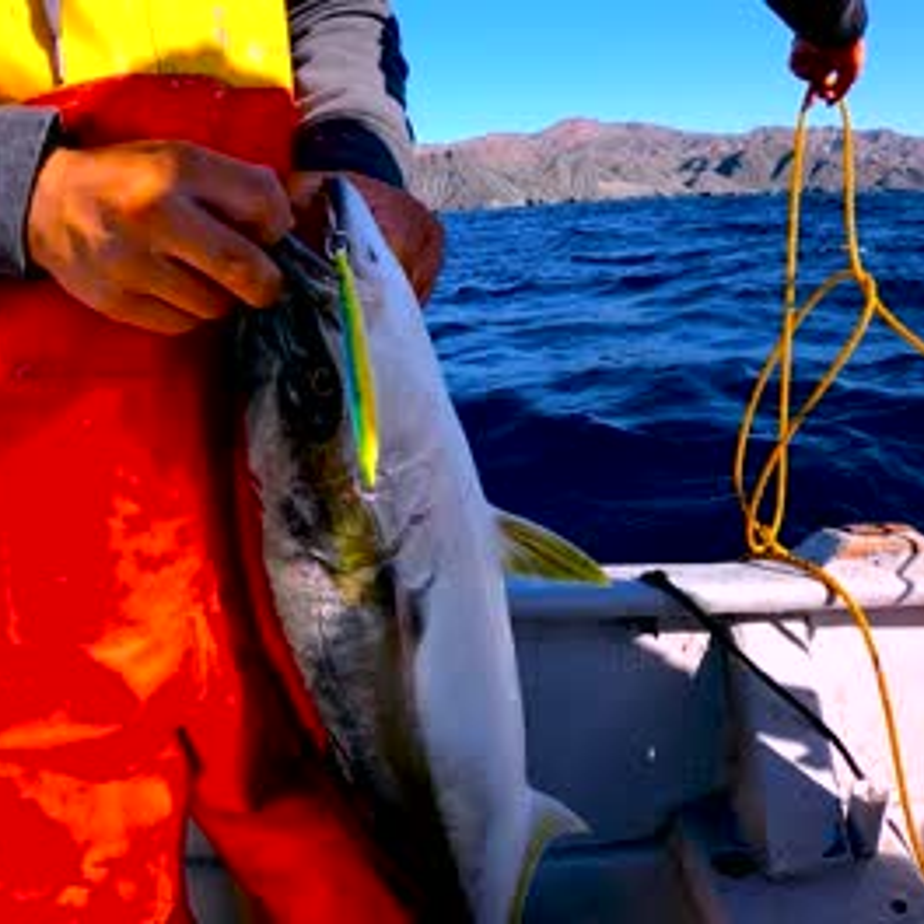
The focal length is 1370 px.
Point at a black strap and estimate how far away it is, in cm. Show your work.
Pixel: (743, 659)
Opposite edges: (645, 572), (866, 778)
Size in pixels = √((866 - 645)² + (778 - 572)²) = 302 px
True size ≈ 27.0 cm
Depth = focal length · true size / size in pixels = 1370 · 27.0 / 302 = 122.5 cm
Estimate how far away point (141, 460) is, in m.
0.929
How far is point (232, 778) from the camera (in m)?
1.003
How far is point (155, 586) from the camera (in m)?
0.939
